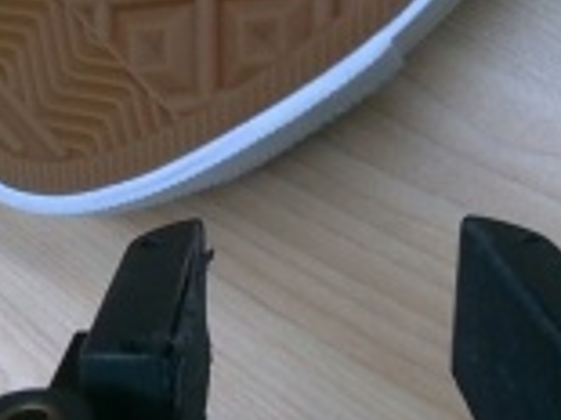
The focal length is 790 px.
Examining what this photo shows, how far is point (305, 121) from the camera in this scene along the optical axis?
6.30 inches

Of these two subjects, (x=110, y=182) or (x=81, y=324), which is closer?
(x=110, y=182)

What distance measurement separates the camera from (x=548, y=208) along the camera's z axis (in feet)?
0.651

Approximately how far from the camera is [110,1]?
167 mm

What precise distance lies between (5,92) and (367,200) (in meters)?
0.091

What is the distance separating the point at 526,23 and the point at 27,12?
0.125m

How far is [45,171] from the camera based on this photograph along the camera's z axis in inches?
6.82

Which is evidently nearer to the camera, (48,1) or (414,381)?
(48,1)

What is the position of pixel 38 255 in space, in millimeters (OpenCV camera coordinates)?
(-64, 12, 205)

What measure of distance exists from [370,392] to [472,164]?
6.3cm

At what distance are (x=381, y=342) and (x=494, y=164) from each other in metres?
0.053

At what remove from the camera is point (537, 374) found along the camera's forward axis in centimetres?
8.0

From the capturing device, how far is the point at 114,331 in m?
0.078

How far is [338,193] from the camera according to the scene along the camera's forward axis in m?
0.202

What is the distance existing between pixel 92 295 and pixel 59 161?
0.044m

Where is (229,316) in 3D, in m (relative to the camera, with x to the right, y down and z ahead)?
(-0.013, 0.027, 0.199)

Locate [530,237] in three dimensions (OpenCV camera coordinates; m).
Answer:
(0.031, 0.003, 0.097)

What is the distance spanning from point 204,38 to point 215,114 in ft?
0.052

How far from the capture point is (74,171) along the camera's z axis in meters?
0.170

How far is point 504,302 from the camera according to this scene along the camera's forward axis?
0.289 ft
